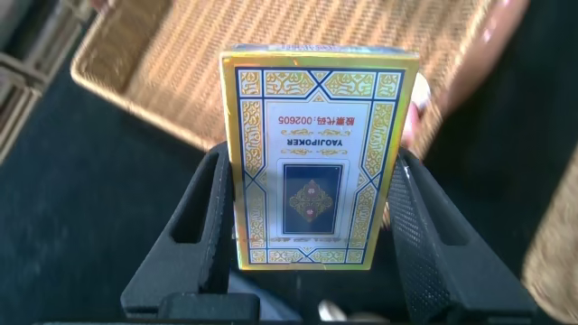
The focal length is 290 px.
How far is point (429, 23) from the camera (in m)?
0.254
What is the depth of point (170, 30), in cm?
38.1
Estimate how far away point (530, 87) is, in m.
0.226
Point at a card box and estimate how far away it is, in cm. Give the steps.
Pixel: (315, 162)
Edge pixels: (230, 157), (396, 157)
Size in the image = 396 − 230 = 166 px
True size ≈ 6.6 cm
Distance = focal length × true size ÷ size in the image = 290 × 6.6 ÷ 166 = 11.5 cm
